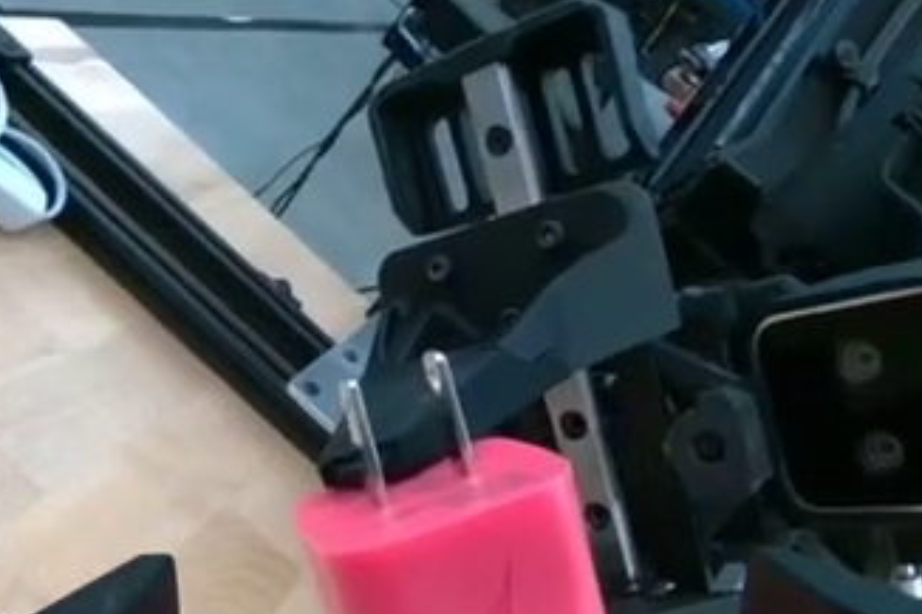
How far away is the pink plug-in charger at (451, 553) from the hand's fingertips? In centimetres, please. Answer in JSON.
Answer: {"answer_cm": 0.4}
